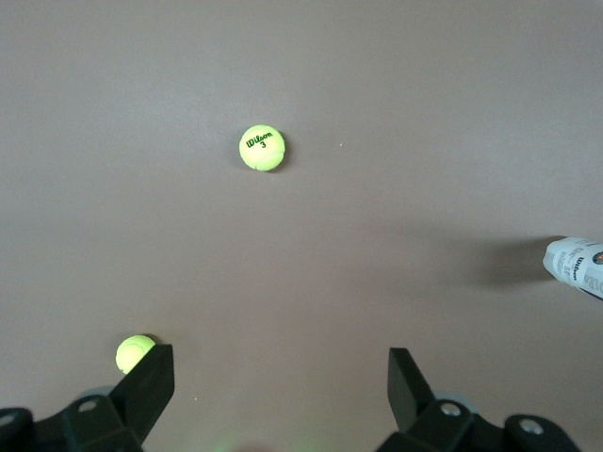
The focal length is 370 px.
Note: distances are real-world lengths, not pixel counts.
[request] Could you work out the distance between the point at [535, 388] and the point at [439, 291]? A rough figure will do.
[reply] Looks like 25 centimeters.
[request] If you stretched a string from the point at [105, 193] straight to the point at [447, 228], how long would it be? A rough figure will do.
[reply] Roughly 58 centimeters.
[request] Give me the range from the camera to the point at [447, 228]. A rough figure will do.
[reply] I'd estimate 60 centimeters.
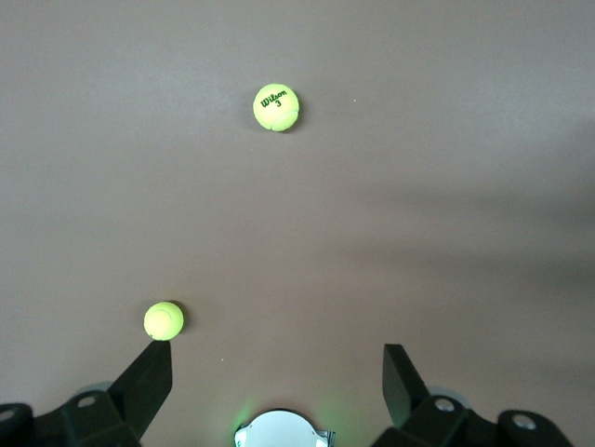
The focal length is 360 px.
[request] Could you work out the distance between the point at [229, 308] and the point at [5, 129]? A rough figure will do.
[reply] Looks like 50 centimeters.
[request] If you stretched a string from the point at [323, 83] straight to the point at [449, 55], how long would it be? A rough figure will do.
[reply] Roughly 20 centimeters.
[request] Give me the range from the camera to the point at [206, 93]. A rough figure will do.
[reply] I'd estimate 58 centimeters.
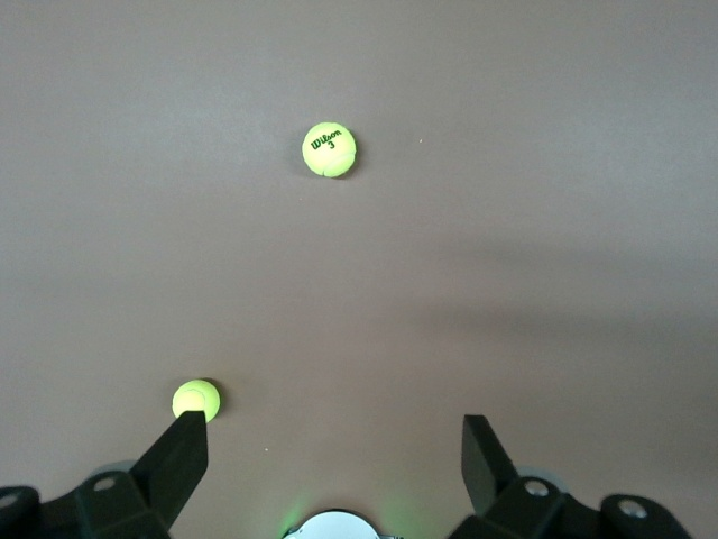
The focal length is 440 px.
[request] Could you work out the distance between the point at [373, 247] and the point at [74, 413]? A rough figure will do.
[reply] Looks like 56 centimeters.
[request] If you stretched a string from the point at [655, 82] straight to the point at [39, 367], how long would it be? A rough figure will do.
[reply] Roughly 100 centimeters.
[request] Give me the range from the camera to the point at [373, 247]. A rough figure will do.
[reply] I'd estimate 63 centimeters.
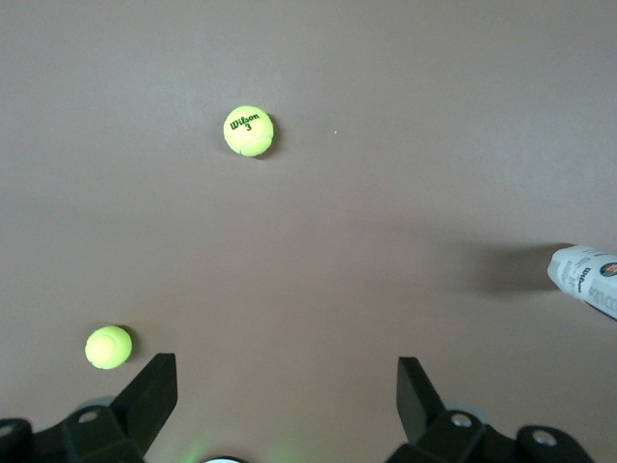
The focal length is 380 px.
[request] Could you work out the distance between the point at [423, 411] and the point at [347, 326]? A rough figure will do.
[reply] Looks like 51 centimeters.
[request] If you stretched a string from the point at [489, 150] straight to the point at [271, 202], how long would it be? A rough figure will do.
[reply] Roughly 33 centimeters.
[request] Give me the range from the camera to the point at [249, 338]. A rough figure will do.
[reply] I'd estimate 63 centimeters.
